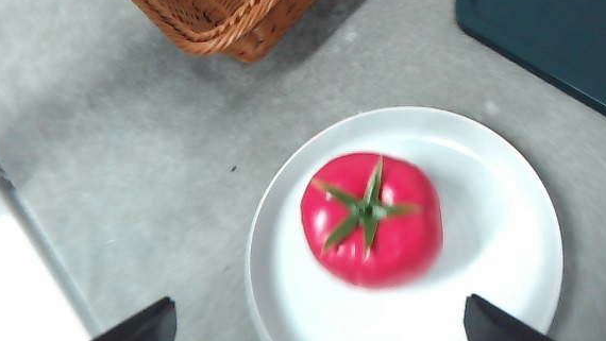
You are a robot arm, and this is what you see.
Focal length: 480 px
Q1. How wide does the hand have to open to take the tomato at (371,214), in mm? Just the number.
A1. 75

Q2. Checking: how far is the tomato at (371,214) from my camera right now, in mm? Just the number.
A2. 249

